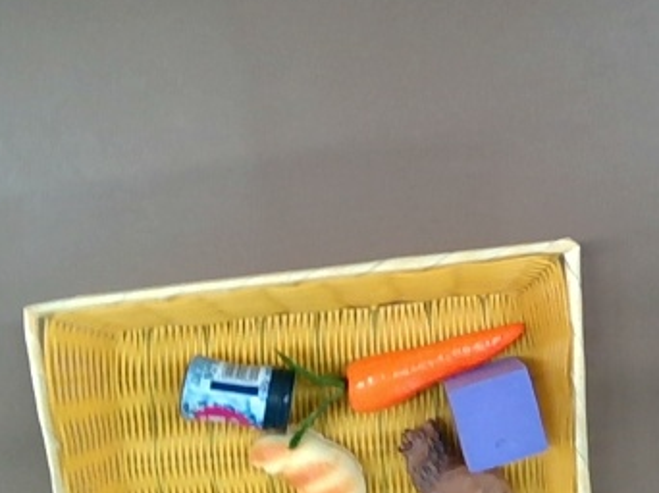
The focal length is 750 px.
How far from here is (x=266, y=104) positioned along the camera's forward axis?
579 mm

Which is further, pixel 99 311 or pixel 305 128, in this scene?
pixel 305 128

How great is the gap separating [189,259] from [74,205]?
0.098 m

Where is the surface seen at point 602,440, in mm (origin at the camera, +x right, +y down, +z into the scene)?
(217, 154, 570)

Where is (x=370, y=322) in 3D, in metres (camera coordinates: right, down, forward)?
(0.033, 0.059, 0.576)

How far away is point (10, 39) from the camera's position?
1.953 ft

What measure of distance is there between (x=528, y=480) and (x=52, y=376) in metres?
0.363

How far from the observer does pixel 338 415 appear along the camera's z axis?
582mm

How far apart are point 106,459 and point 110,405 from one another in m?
0.041

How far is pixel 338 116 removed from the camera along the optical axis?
1.884ft

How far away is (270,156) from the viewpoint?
1.907ft

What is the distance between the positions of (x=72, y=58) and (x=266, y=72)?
149mm

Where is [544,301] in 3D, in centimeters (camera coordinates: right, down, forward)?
(15.9, 4.1, 53.7)

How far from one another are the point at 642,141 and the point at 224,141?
0.320 meters

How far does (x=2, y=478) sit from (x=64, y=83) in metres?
0.318

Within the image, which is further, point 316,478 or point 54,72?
point 54,72

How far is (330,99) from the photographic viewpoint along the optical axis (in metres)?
0.574

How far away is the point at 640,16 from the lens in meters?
0.546

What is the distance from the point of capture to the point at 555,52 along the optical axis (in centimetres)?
55.4

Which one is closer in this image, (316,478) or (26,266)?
(316,478)

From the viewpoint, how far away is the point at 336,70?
1.877ft
